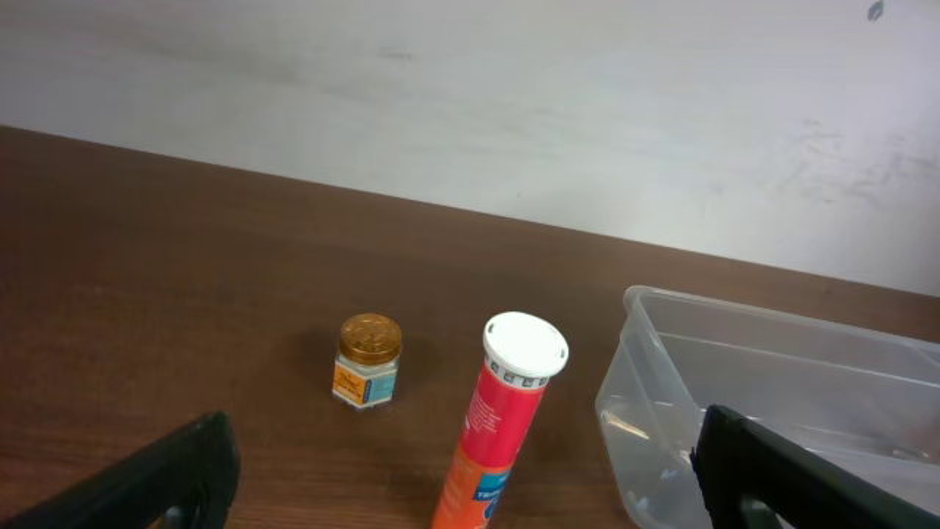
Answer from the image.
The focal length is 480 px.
Query: Is the white cap at pixel 523,343 positioned to the left of the end effector? Yes or no?
Result: no
Query: Which horizontal direction does the white cap at pixel 523,343 take toward the small gold-lidded jar in this image, right or left?
Result: left
Query: Is the white cap at pixel 523,343 at a smaller or larger distance from the camera than the small gold-lidded jar? Say closer or farther.
Result: closer
